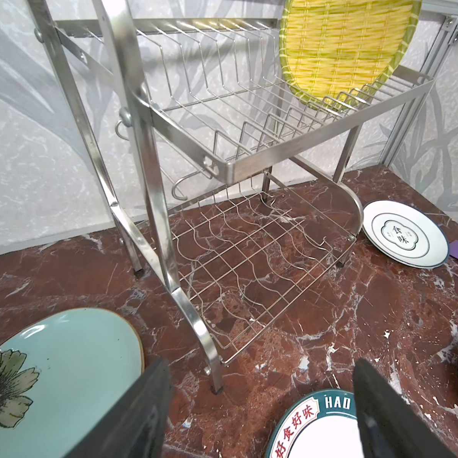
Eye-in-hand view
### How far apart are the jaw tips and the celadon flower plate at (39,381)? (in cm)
38.7 centimeters.

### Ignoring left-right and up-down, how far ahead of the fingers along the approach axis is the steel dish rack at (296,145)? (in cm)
Roughly 9.7 centimeters ahead of the tips.

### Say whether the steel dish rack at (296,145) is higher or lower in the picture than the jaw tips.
In the picture, the steel dish rack at (296,145) appears higher than the jaw tips.

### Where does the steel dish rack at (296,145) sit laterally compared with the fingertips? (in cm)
Should be 2.1 centimeters right.

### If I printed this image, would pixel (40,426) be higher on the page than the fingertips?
No.

